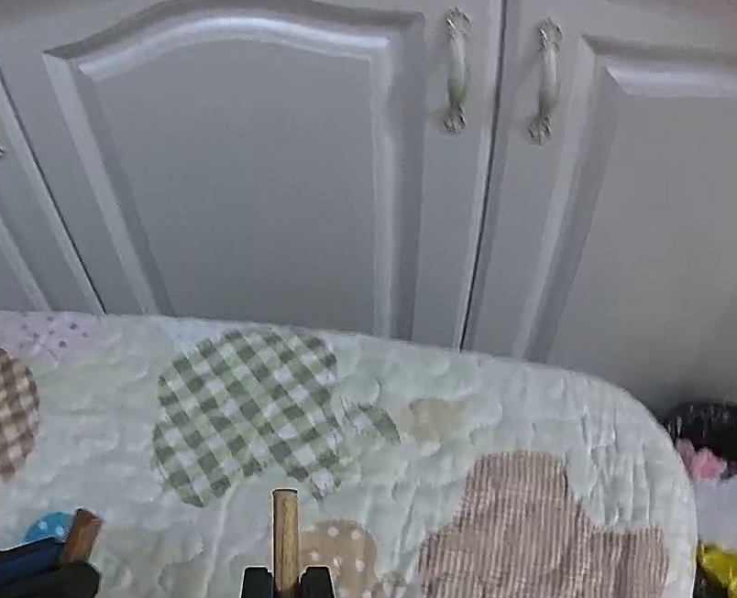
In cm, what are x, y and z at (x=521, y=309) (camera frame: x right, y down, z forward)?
(16.9, 0.6, 61.4)

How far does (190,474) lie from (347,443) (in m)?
0.08

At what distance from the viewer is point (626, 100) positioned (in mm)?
427

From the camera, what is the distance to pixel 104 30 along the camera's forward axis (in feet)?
1.37

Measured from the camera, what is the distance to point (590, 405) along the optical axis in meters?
0.29

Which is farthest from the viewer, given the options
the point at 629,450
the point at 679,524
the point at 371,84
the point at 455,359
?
the point at 371,84

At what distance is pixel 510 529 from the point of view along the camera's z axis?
24.0 cm

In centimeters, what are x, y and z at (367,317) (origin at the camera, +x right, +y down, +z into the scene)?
(-0.2, 2.1, 65.0)

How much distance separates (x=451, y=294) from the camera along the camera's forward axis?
0.61 metres

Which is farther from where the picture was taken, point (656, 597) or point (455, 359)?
point (455, 359)

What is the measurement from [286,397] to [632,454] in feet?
0.62

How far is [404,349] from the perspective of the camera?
1.041 ft

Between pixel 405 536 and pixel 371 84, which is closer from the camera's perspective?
pixel 405 536

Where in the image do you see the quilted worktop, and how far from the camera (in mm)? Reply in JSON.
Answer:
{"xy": [451, 434], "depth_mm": 276}

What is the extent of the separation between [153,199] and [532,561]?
48.9cm

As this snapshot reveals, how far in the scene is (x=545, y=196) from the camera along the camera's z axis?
508mm

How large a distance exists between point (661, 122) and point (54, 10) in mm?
519

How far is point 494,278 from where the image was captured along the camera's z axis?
587 mm
